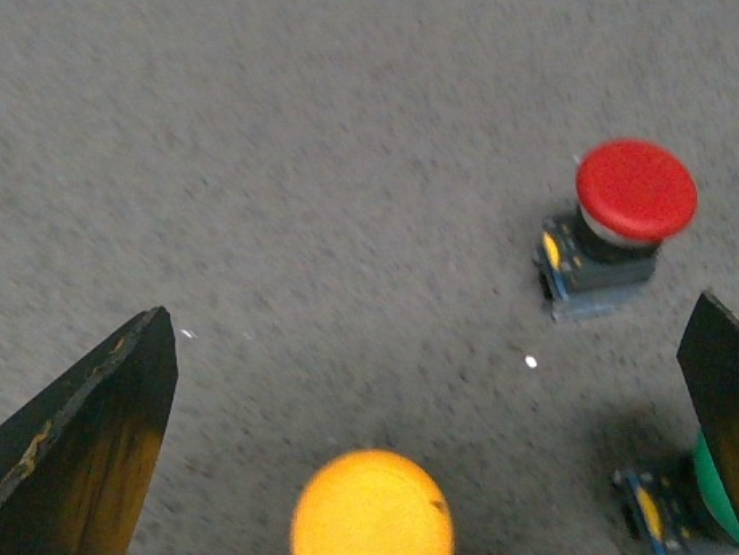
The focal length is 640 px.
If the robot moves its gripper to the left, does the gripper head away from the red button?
yes
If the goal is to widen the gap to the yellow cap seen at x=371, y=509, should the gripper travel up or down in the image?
up
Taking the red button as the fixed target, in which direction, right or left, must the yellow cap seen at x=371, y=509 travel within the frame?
right
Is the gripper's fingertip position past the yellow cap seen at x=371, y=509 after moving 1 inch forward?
yes
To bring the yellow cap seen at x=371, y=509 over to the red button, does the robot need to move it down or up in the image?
up
